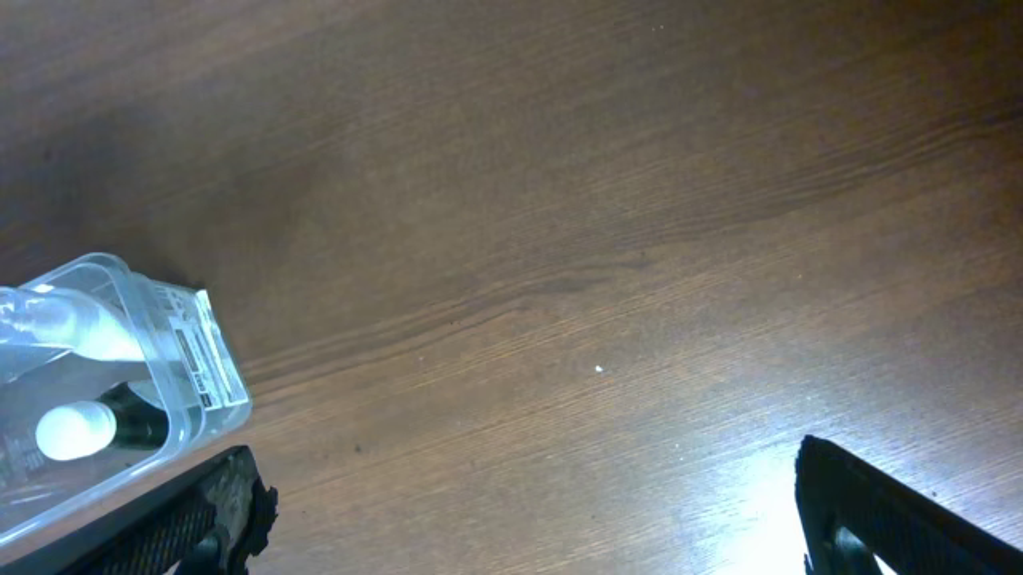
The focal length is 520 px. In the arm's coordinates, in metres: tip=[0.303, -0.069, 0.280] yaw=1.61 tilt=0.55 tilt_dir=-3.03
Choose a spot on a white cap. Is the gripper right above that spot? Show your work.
White cap: pixel (75, 428)
Going straight down, the gripper lands at: (526, 381)
Offset right in the picture ≈ -0.245 m
Offset up in the picture ≈ -0.021 m
Picture right, in the arm's axes = (cos(yaw), sin(yaw)) = (cos(1.61), sin(1.61)) = (-0.039, 0.999)
Picture up, in the arm's axes = (-sin(yaw), cos(yaw)) = (-0.999, -0.039)
Move = offset right × picture right + offset up × picture up = -0.245 × (-0.039, 0.999) + (-0.021) × (-0.999, -0.039) = (0.031, -0.244) m
Target = tip + move = (0.303, -0.069) + (0.031, -0.244) = (0.334, -0.313) m
Distance to move = √(0.031² + (-0.244)²) = 0.246 m
Lined up (within 0.02 m)? 0.246 ≥ 0.02, so no
